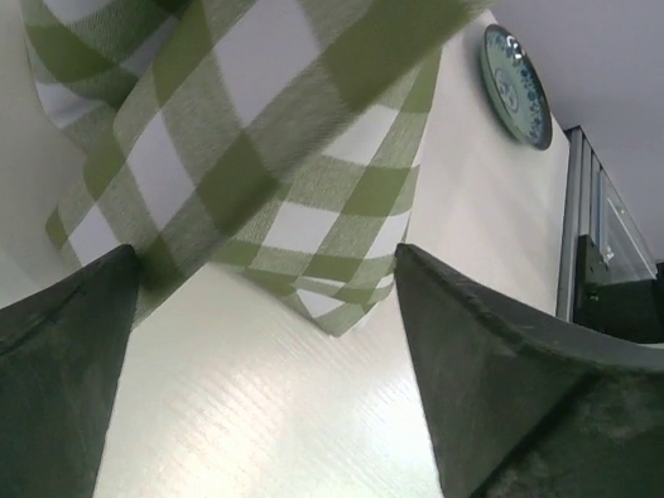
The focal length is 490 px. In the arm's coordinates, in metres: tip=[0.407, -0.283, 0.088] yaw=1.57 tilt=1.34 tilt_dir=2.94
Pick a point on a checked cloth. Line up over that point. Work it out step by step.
Checked cloth: at (234, 47)
Where the gripper would land: (148, 298)
Offset right in the picture ≈ -0.040 m (measured in the arm's xy plane; from this camera angle, the point appears right of the landing spot)
Offset up in the picture ≈ 0.033 m
Picture right, in the arm's axes = (cos(yaw), sin(yaw)) = (cos(1.57), sin(1.57)) = (0.001, 1.000)
Picture up, in the arm's axes = (-sin(yaw), cos(yaw)) = (-1.000, 0.001)
Move = offset right × picture right + offset up × picture up = -0.040 × (0.001, 1.000) + 0.033 × (-1.000, 0.001) = (-0.033, -0.040) m
Goal = tip + move = (0.407, -0.283) + (-0.033, -0.040) = (0.374, -0.323) m
Length of the move = √((-0.033)² + (-0.040)²) = 0.052 m
Already lined up (within 0.02 m)? 0.052 ≥ 0.02, so no
